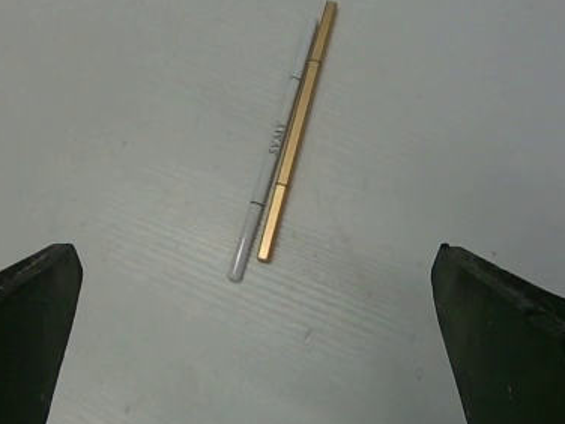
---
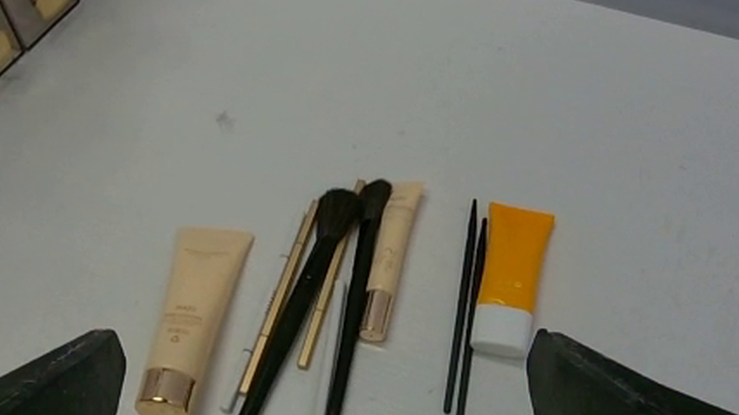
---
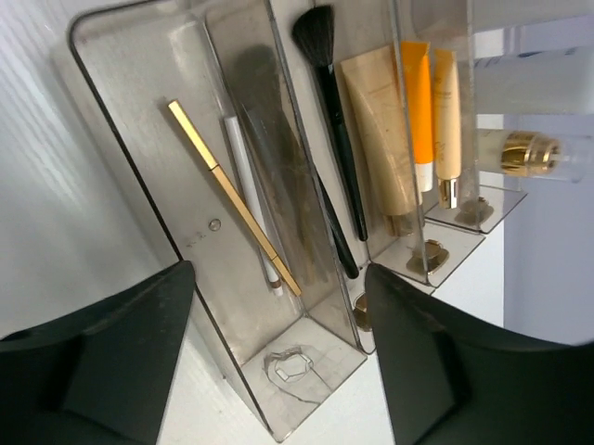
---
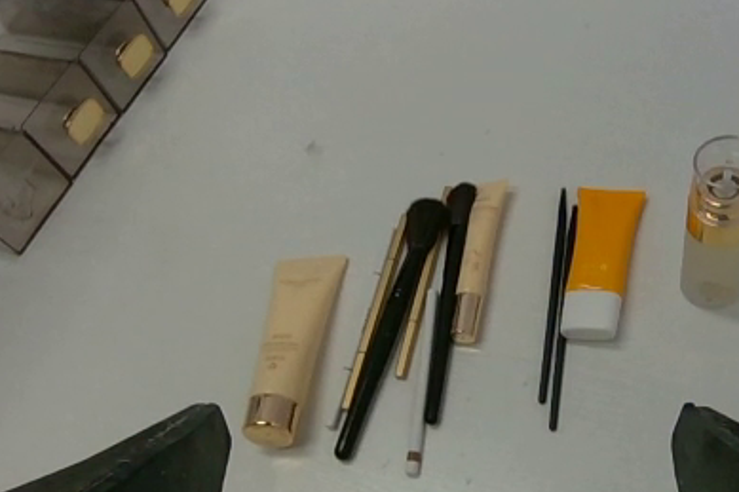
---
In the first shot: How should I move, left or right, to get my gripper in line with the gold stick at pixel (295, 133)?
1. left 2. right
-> 2
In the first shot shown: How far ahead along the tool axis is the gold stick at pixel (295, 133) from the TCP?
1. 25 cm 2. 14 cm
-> 2
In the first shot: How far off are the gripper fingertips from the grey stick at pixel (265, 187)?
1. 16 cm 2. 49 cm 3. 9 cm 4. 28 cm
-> 1
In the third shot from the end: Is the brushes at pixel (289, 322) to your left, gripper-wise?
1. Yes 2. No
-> 1
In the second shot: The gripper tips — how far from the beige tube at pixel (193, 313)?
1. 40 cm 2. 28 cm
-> 2
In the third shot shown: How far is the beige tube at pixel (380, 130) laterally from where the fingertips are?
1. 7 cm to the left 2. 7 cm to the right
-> 2
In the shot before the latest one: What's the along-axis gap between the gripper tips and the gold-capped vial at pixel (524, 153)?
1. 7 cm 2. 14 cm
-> 2
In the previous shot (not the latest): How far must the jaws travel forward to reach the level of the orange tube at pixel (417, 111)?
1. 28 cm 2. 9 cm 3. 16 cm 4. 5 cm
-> 3
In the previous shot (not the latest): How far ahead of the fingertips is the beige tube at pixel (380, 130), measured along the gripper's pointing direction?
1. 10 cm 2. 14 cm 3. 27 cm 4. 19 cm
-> 2
